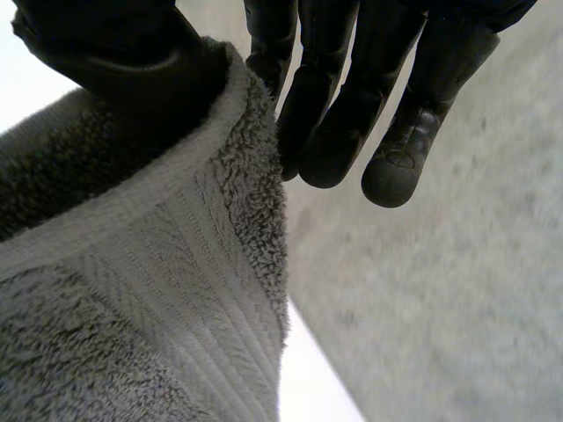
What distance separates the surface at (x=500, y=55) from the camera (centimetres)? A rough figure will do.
52
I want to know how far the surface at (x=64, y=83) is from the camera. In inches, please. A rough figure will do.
19
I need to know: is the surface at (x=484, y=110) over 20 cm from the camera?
Yes.
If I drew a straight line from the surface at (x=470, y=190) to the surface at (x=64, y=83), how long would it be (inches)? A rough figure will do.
24
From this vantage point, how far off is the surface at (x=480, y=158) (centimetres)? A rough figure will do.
52
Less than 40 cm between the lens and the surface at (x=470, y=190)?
No.
